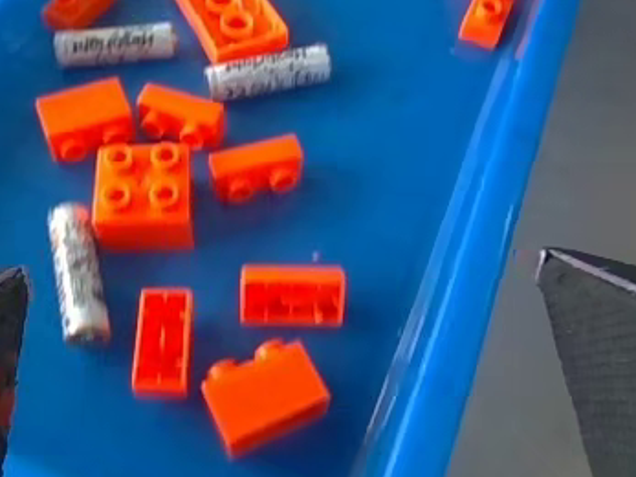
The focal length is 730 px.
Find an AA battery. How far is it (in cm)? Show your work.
Pixel: (136, 43)
Edges: (56, 50), (176, 39)
Size in pixels = sqrt((176 - 56)^2 + (50 - 39)^2) = 121 px
Physical size: about 4.3 cm
Distance = focal length * physical size / size in pixels = 730 * 4.3 / 121 = 25.9 cm
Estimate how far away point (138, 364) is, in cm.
19.3
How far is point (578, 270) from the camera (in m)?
0.09
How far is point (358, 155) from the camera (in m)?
0.24
